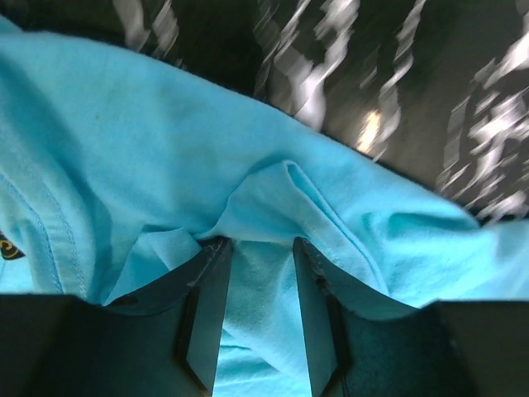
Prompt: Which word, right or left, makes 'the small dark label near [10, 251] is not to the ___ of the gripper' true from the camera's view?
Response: Right

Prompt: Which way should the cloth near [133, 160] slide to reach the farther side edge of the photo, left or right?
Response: Right

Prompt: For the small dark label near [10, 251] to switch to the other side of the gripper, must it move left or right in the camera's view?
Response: Right

